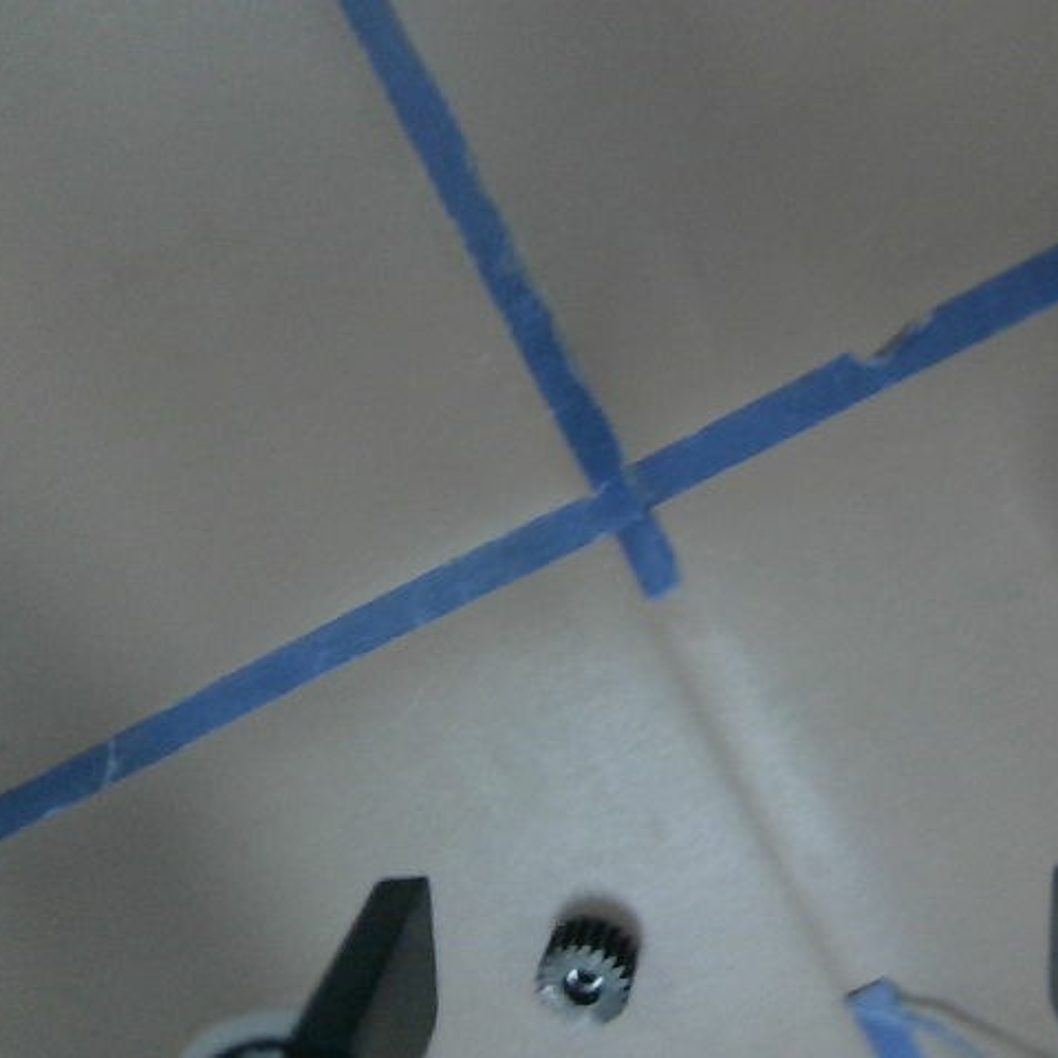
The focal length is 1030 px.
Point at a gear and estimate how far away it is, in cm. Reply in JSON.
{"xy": [589, 964], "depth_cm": 23.2}
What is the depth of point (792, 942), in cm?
23.3
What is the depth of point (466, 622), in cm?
22.5
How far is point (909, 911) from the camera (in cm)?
22.7
